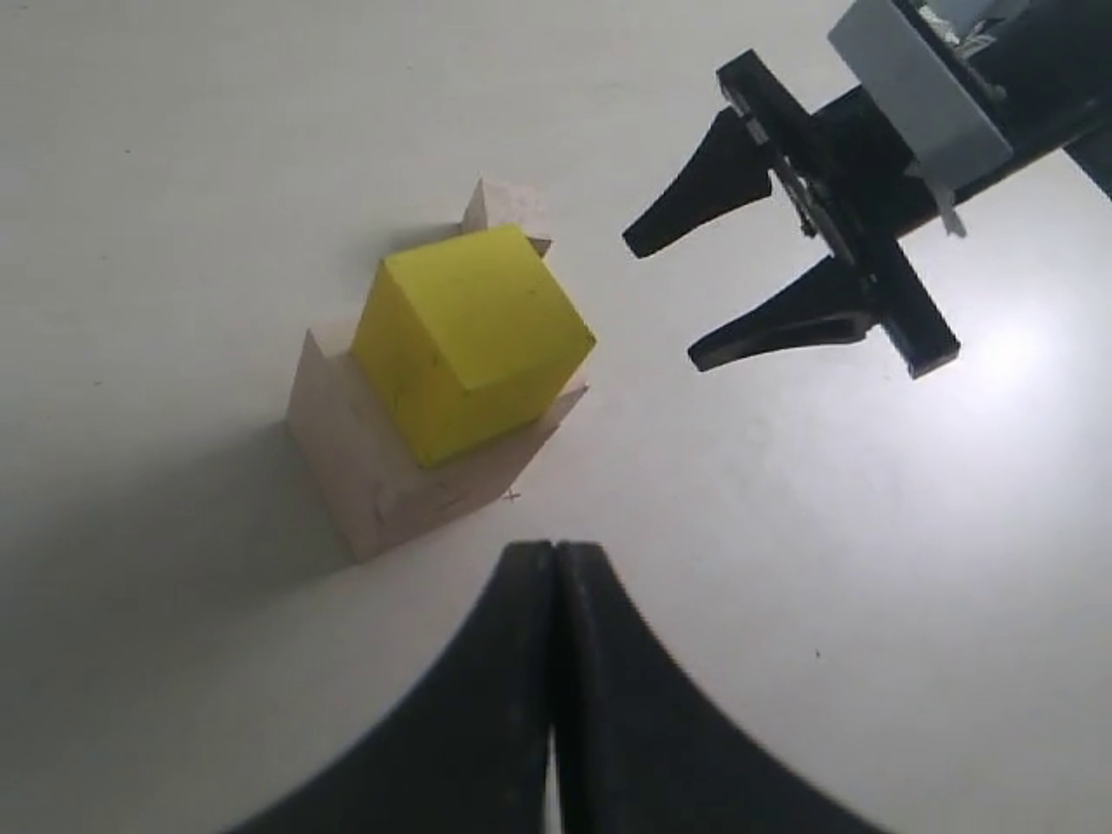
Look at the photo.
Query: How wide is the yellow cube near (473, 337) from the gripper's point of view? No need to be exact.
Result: ~8 cm
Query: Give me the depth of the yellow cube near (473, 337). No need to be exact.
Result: ~29 cm
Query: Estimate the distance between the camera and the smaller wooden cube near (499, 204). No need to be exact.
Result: ~46 cm
